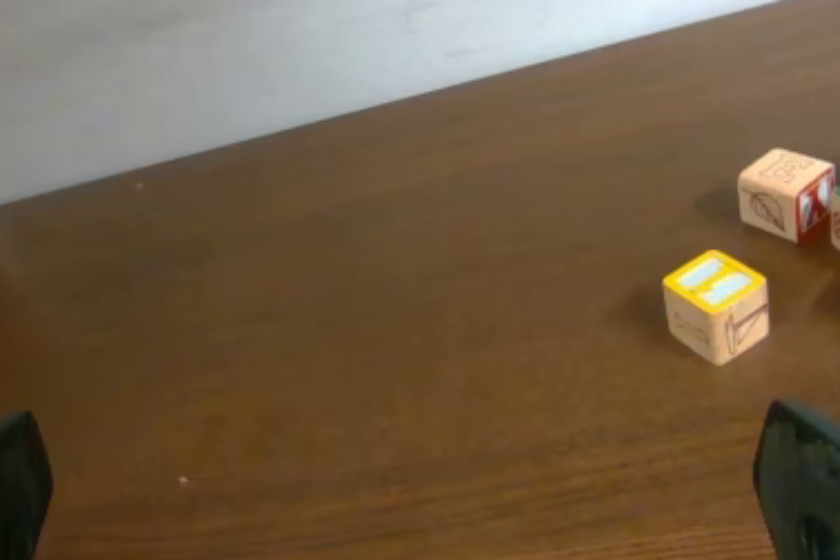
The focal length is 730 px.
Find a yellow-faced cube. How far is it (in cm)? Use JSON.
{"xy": [714, 288], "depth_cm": 29.5}
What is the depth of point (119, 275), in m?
0.522
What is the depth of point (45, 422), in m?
0.402
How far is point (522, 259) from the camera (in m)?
0.398
